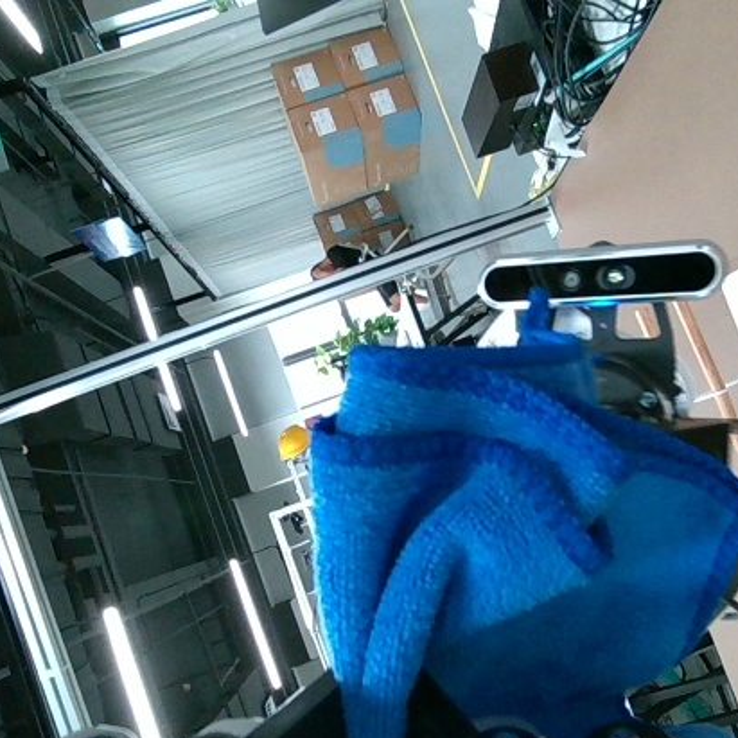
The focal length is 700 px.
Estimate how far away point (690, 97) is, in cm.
77.1
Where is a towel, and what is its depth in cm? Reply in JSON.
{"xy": [525, 546], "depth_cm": 12.2}
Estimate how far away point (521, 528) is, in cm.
12.1
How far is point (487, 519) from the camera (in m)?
0.122
